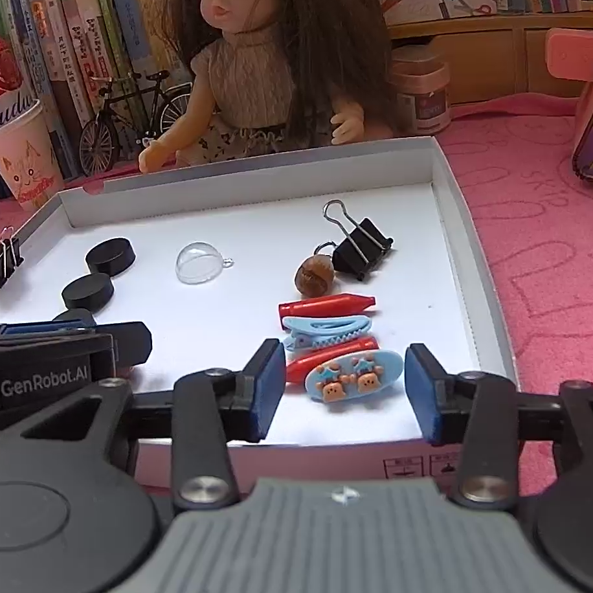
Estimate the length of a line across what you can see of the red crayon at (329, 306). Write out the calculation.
True size ~ 4.6 cm
Edge pixels: (279, 314), (375, 300)
Size in the image = sqrt((375 - 279)**2 + (314 - 300)**2) = 97 px
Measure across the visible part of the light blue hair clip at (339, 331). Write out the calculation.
True size ~ 3.4 cm
Edge pixels: (289, 333), (367, 331)
Size in the image = sqrt((367 - 289)**2 + (333 - 331)**2) = 78 px
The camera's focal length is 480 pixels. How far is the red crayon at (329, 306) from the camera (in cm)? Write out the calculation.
Distance from the camera = focal length * true size / size in the image = 480 * 4.6 / 97 = 22.8 cm
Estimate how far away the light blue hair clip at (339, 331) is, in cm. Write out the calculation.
Distance from the camera = focal length * true size / size in the image = 480 * 3.4 / 78 = 20.9 cm
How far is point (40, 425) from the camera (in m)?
0.067
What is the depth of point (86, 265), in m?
0.290
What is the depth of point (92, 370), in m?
0.132
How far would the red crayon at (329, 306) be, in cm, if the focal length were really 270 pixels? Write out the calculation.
Distance from the camera = focal length * true size / size in the image = 270 * 4.6 / 97 = 12.8 cm
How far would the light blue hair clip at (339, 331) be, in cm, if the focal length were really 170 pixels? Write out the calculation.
Distance from the camera = focal length * true size / size in the image = 170 * 3.4 / 78 = 7.4 cm
